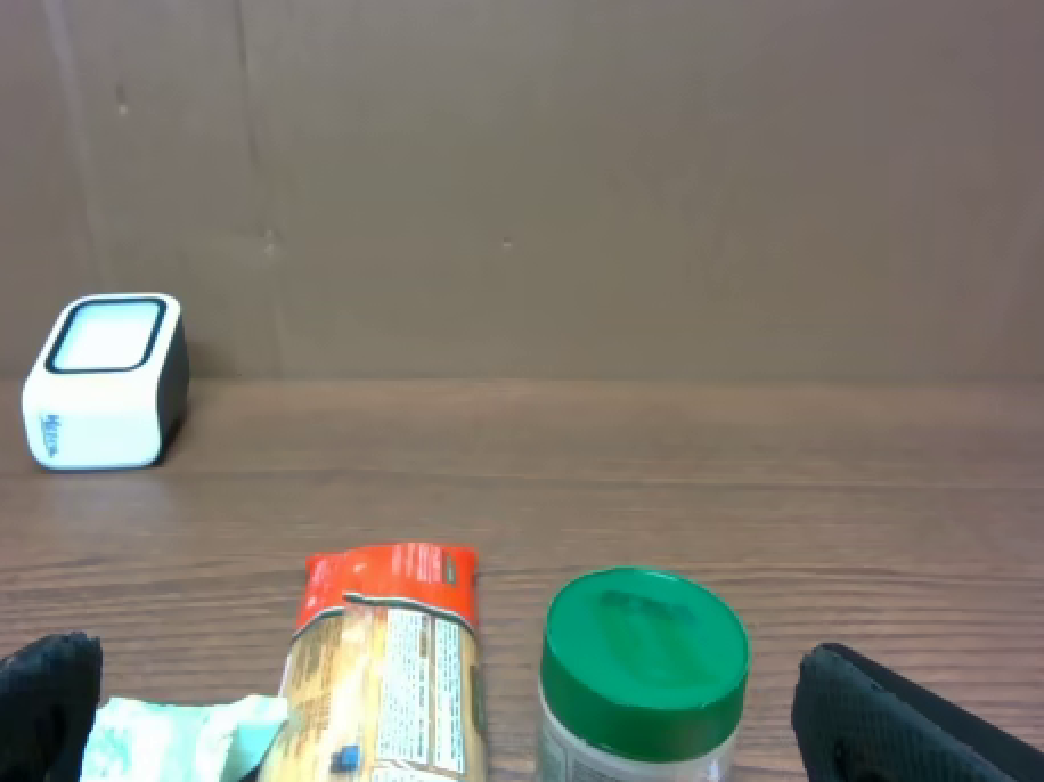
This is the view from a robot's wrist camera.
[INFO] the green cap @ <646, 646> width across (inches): 2.4
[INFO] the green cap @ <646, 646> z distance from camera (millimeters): 235
